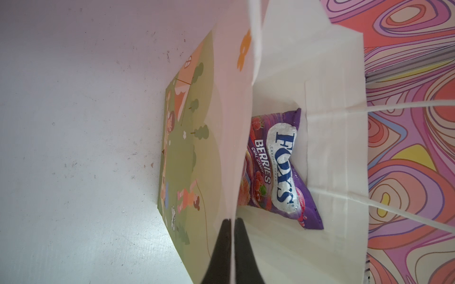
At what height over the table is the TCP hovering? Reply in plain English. The drop is 244 mm.
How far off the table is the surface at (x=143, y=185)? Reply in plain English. It's 0 mm up.
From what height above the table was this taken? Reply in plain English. It's 330 mm up.
